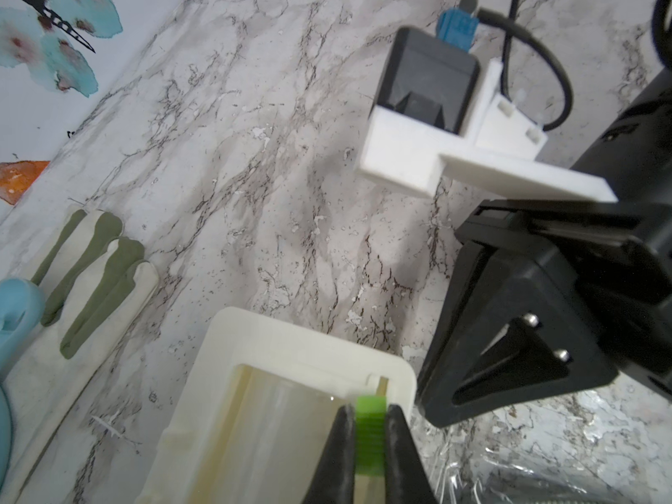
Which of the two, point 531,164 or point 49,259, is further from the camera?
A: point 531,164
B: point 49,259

B

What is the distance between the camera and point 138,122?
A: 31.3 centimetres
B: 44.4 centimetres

A

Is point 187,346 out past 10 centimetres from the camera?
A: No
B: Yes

B

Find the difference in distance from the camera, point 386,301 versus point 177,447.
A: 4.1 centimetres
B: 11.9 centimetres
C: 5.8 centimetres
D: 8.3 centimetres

D

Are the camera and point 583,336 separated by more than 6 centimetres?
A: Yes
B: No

A

